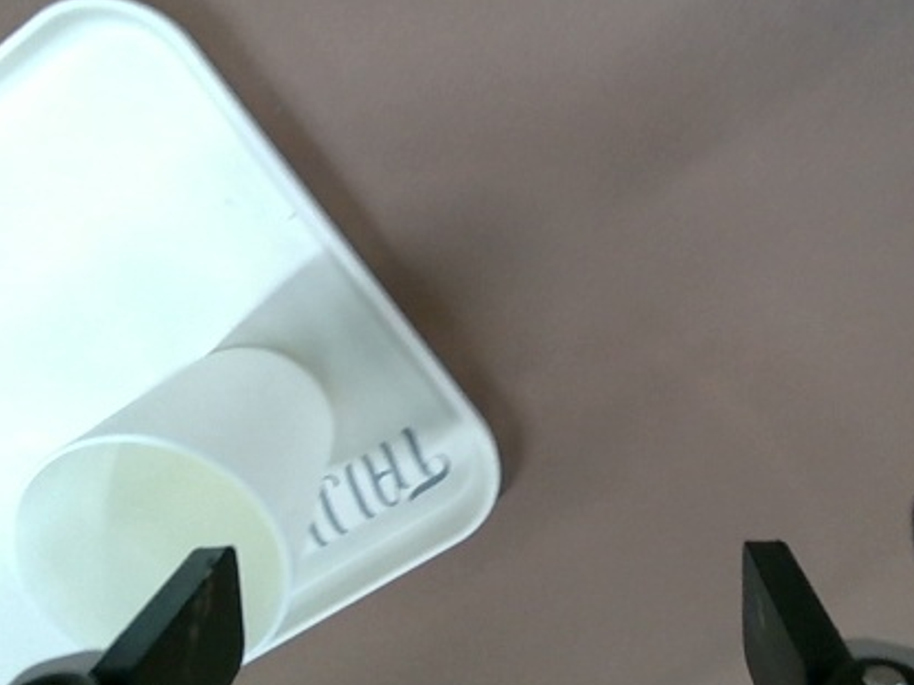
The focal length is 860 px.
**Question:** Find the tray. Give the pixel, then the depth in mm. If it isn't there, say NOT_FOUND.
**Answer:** (36,221), 283 mm

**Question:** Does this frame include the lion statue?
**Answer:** nope

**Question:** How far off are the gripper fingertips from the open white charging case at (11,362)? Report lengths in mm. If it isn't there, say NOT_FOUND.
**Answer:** NOT_FOUND

